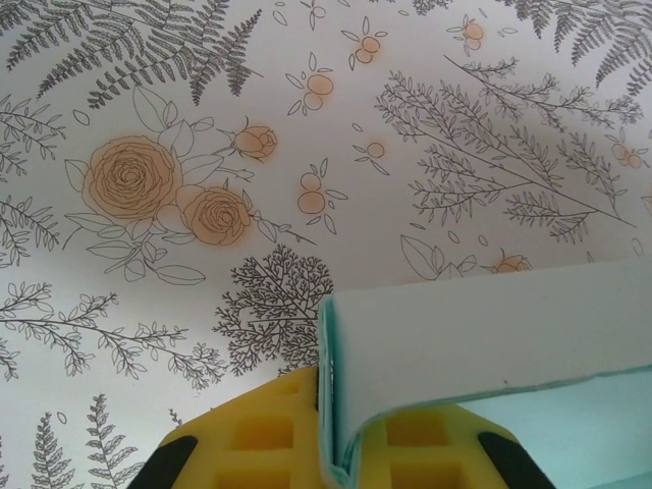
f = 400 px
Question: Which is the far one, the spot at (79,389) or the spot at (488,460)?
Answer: The spot at (79,389).

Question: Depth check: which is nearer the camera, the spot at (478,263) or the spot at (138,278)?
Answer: The spot at (138,278).

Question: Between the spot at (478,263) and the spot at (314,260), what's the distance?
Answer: Around 8.1 cm.

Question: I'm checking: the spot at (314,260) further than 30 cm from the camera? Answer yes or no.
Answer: No.

